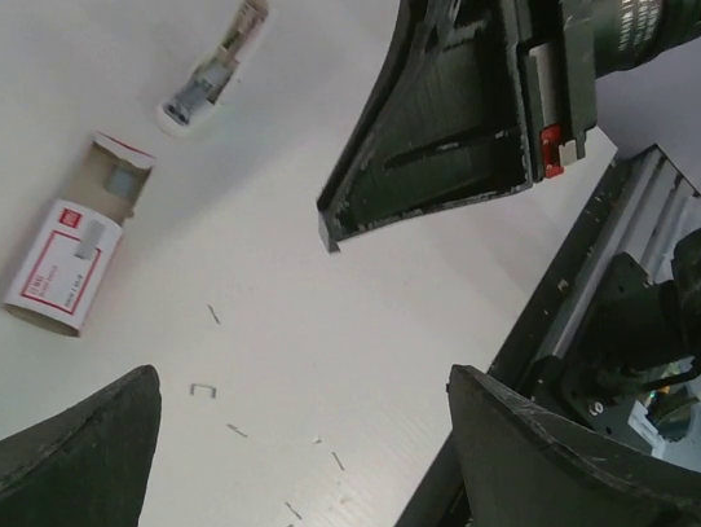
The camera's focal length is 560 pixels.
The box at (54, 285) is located 0.19 meters from the end effector's fingertips.
